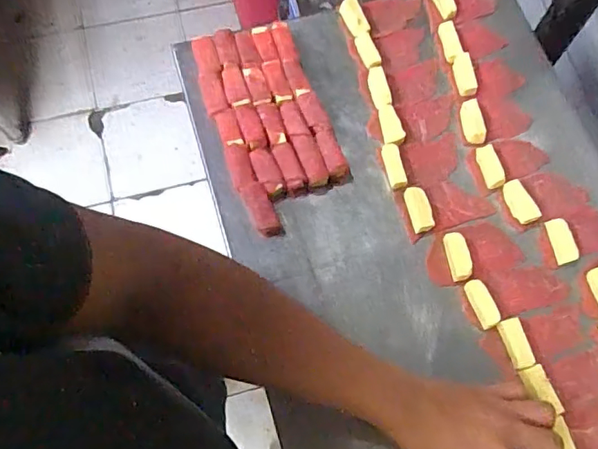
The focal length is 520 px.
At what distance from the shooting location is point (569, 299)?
1.682 ft

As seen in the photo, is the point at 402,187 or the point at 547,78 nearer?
the point at 402,187

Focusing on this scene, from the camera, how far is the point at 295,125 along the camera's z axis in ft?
1.857

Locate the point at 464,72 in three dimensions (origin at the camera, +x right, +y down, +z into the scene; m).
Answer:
(0.194, -0.176, 0.598)

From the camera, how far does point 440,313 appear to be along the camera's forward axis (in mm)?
513

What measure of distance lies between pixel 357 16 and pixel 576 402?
0.480 metres

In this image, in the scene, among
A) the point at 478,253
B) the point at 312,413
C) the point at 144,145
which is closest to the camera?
the point at 312,413

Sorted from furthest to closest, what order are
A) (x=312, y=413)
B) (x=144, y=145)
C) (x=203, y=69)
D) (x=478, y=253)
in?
(x=144, y=145)
(x=203, y=69)
(x=478, y=253)
(x=312, y=413)

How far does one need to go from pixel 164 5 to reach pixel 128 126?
420mm

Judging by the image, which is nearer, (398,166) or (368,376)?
(368,376)

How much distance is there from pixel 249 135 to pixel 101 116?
1.316m

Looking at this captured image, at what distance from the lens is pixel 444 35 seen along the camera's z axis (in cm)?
61.9

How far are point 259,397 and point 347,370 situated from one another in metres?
0.988

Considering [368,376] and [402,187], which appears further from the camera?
[402,187]

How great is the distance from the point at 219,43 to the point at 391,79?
0.199m

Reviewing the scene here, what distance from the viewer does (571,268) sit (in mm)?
521

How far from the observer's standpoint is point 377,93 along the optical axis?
599mm

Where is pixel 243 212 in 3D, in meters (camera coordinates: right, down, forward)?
(-0.055, -0.012, 0.533)

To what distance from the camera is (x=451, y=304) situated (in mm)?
515

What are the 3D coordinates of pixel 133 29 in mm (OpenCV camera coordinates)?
(-537, -636, 1757)

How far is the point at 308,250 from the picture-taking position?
1.742 ft

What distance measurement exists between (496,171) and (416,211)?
103 mm

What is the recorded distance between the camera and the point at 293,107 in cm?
57.5
